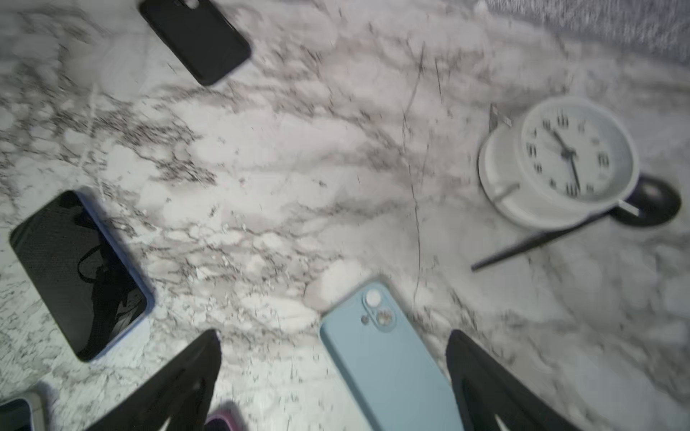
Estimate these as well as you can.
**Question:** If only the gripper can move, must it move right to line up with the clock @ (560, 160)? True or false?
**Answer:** True.

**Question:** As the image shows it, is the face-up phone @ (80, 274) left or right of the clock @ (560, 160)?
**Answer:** Left.

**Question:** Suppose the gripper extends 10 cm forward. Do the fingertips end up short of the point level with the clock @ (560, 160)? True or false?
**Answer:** True.

